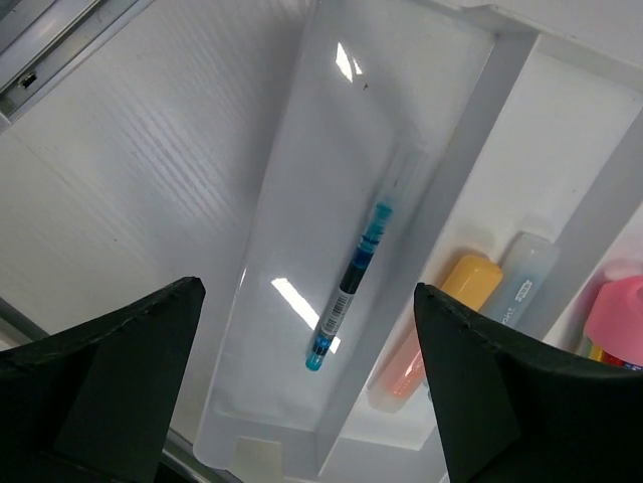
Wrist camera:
Question: distance from camera to pixel (x=33, y=108)? Round it. Write numbers in words.
Answer: seventeen centimetres

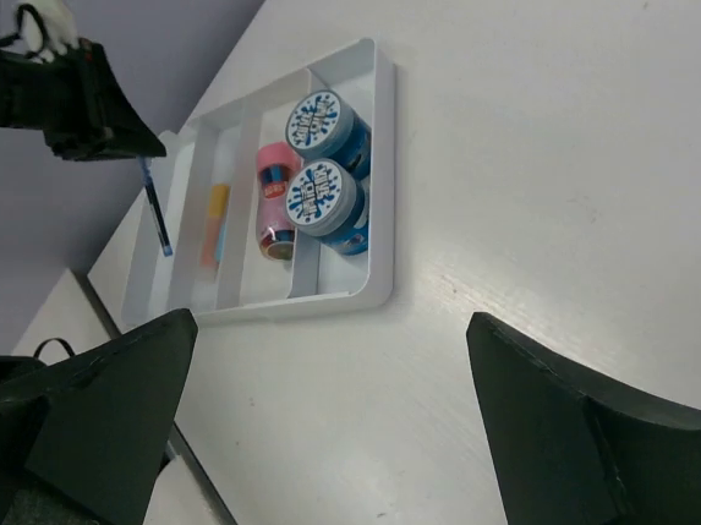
Question: distance from camera to pixel (x=557, y=179)? Round it. Write numbers in words.
Answer: thirty-seven centimetres

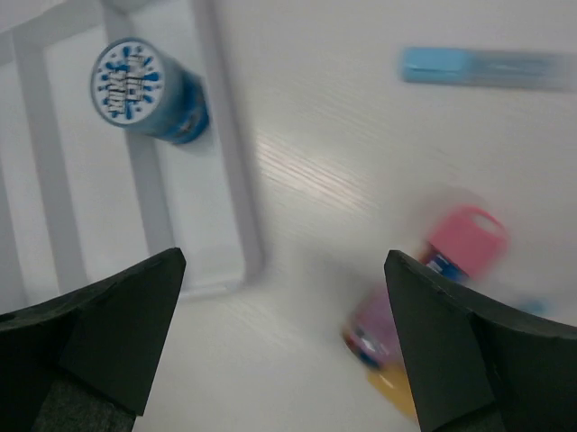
Question: distance from camera to pixel (x=362, y=280)? Round it. Write numbers in words.
Answer: twenty-eight centimetres

